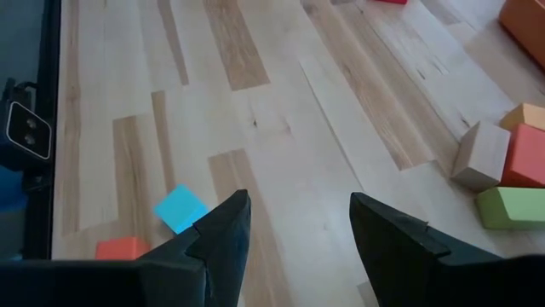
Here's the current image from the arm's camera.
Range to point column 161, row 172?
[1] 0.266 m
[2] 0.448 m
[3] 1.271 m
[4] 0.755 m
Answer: [1]
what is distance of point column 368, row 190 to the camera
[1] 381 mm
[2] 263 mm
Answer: [2]
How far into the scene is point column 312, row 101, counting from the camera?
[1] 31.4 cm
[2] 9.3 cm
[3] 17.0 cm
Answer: [1]
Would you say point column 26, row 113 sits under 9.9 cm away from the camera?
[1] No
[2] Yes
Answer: [1]
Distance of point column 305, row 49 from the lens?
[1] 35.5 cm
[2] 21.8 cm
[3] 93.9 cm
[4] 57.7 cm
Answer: [1]
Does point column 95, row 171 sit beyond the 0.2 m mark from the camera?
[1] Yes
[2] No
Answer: [1]
